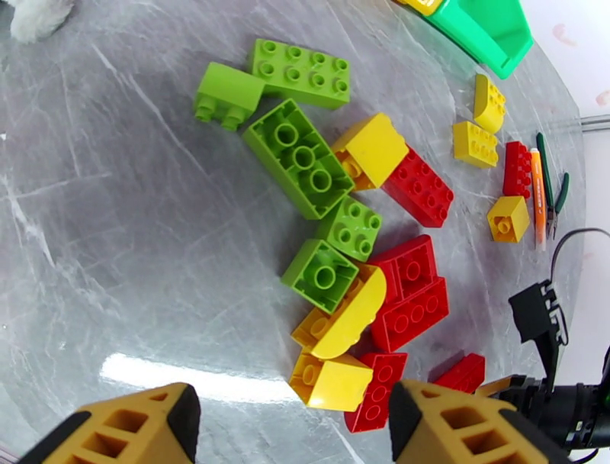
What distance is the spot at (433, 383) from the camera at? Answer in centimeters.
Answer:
Close to 25.2 cm.
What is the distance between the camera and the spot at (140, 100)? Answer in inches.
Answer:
The spot at (140, 100) sits about 6.1 in away.
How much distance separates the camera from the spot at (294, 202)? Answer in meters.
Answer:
It's 0.188 m away.
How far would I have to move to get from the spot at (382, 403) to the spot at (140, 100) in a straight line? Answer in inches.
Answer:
roughly 10.1 in
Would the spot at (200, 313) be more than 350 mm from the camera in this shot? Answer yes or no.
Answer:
No.
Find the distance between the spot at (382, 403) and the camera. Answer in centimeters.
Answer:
Somewhere near 20.5 cm.
